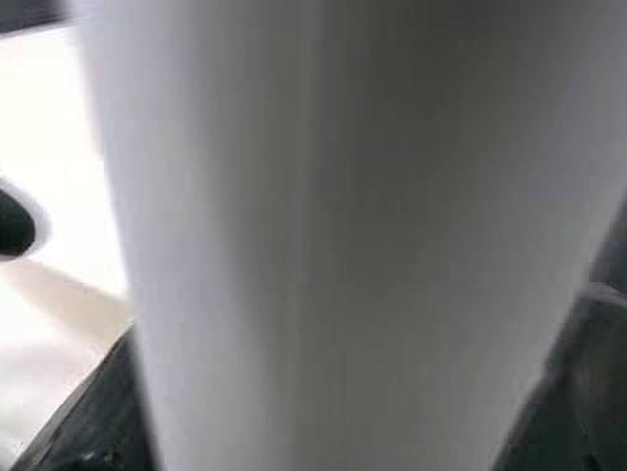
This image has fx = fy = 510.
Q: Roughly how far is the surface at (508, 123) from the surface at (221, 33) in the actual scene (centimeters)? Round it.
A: 3 centimeters
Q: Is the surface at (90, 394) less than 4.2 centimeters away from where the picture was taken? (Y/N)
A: N
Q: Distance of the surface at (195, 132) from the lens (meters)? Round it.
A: 0.05 meters
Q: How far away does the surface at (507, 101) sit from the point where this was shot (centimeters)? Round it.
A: 5 centimeters
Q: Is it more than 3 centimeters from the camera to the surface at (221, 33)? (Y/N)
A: Y
